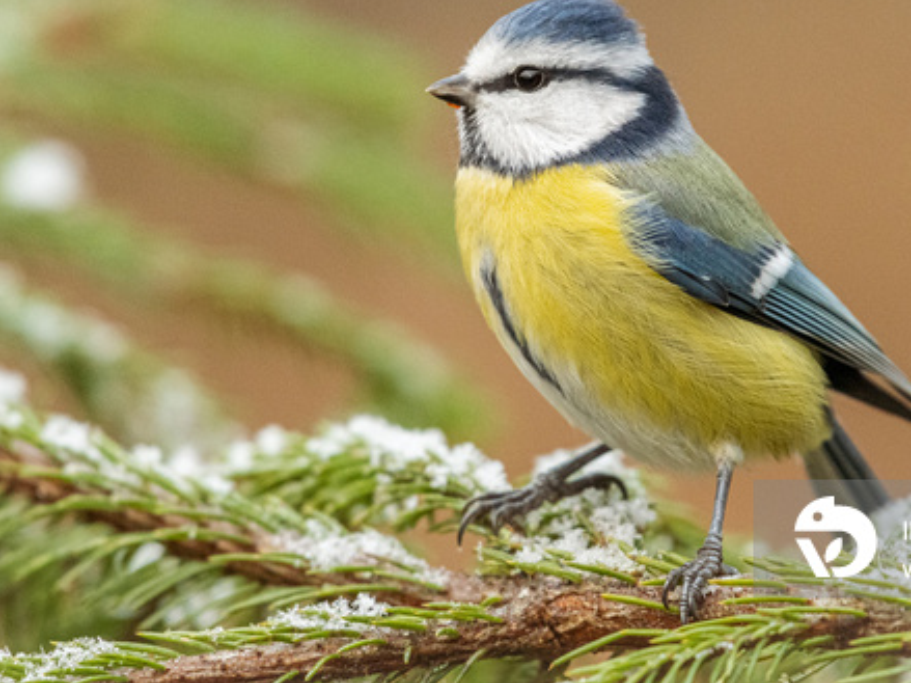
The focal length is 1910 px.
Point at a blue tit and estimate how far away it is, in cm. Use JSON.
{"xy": [642, 272], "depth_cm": 29.2}
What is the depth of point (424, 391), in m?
0.354
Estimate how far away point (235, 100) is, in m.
0.399
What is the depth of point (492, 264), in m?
0.300
